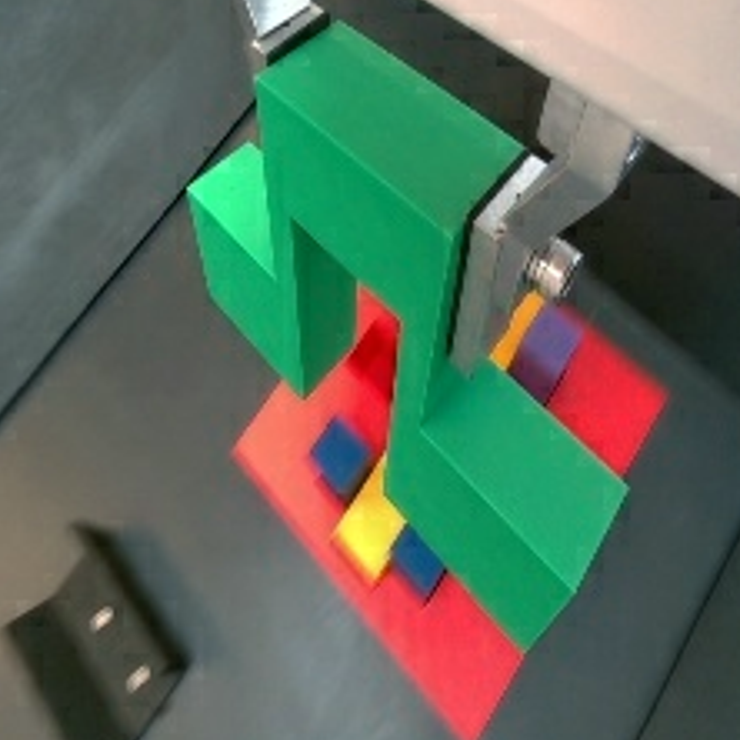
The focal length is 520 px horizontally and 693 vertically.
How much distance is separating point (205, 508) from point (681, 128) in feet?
1.438

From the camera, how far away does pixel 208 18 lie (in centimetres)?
52.1

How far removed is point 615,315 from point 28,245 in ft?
1.766

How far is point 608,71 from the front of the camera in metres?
0.068

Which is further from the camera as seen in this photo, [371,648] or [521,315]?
[371,648]

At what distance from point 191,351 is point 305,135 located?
0.397 metres

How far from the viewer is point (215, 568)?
0.434 meters

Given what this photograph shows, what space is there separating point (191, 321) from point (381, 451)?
22.4 centimetres

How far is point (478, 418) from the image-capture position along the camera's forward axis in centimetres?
15.1

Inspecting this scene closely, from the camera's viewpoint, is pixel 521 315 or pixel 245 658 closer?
pixel 521 315

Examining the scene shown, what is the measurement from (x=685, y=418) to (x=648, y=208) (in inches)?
5.39

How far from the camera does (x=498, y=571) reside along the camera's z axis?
151 mm

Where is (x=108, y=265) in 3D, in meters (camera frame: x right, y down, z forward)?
(-0.262, -0.079, 0.509)

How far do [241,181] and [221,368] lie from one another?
1.004 ft

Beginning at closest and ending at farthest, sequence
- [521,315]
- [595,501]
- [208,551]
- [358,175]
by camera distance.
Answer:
[358,175]
[595,501]
[521,315]
[208,551]

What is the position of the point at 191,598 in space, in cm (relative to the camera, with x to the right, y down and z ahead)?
(-14.9, 14.3, 42.9)

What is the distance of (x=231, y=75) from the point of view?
538mm

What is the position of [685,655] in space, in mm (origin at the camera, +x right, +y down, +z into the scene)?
(225, 153, 378)

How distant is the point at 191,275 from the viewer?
0.509 meters

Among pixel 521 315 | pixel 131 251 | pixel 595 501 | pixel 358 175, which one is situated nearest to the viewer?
pixel 358 175

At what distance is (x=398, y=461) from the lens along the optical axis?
16.5cm

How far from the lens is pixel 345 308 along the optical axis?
192 mm

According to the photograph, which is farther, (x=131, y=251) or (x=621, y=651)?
(x=131, y=251)
